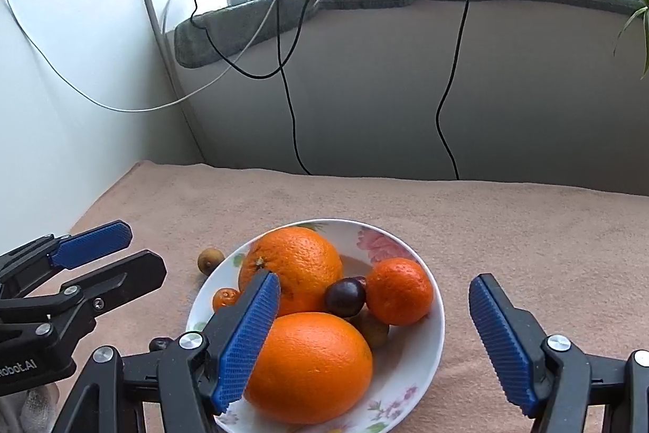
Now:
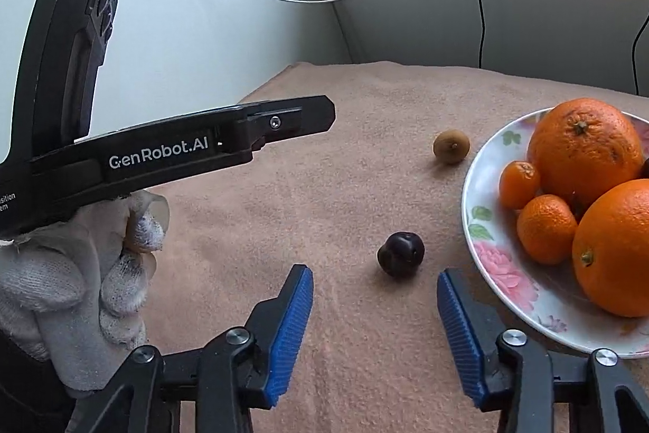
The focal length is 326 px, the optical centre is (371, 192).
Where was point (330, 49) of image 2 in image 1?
[176, 144]
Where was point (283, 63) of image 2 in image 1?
[132, 162]
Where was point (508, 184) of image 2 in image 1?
[214, 308]
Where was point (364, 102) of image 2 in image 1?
[172, 211]
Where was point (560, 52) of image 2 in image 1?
[367, 134]
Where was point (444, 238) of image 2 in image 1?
hidden
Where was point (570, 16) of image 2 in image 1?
[372, 98]
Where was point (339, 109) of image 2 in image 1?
[156, 217]
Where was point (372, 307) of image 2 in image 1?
hidden
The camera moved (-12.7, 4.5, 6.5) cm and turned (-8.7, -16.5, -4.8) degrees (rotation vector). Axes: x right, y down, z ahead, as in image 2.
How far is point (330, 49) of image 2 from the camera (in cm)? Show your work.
In image 1: (176, 144)
Lens distortion: too large to triangulate
Depth ~ 55.1 cm
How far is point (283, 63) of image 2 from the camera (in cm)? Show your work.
In image 1: (132, 162)
Lens distortion: too large to triangulate
Depth ~ 47.1 cm
